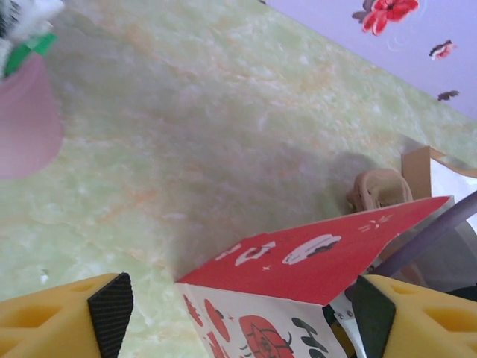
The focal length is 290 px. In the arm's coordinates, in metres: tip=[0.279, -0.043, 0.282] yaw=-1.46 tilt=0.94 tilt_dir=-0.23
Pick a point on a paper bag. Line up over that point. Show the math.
Paper bag: pixel (256, 300)
Going straight down, the gripper lands at: (142, 282)
Offset right in the image ~ 0.043 m
Offset up in the image ~ -0.012 m
Image right, in the arm's axes = (cos(yaw), sin(yaw)) = (cos(-1.46), sin(-1.46)) = (0.111, -0.994)
Image up, in the arm's axes = (-sin(yaw), cos(yaw)) = (0.994, 0.111)
Move = offset right * image right + offset up * image up = 0.043 * (0.111, -0.994) + (-0.012) * (0.994, 0.111) = (-0.007, -0.044) m
Goal = tip + move = (0.279, -0.043) + (-0.007, -0.044) = (0.272, -0.087) m
Distance to move = sqrt((-0.007)**2 + (-0.044)**2) = 0.045 m
Already lined up (within 0.02 m)? 0.045 >= 0.02, so no
